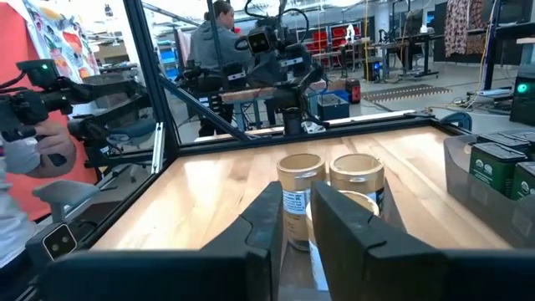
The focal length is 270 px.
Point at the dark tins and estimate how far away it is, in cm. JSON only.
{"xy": [493, 167], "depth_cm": 33.5}
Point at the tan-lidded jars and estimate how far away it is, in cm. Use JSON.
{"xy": [298, 196], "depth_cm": 31.9}
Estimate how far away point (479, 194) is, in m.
0.348
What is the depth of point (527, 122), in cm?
273.2
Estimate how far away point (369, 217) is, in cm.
7.2
